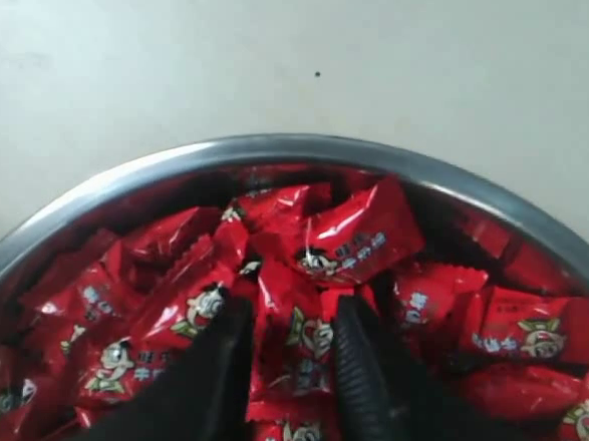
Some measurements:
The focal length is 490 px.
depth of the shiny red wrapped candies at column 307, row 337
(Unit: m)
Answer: About 0.133 m
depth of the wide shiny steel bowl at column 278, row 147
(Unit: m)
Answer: About 0.134 m
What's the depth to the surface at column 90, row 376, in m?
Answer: About 0.141 m
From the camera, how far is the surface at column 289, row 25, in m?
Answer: About 0.170 m
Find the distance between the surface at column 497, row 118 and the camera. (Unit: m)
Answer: About 0.163 m
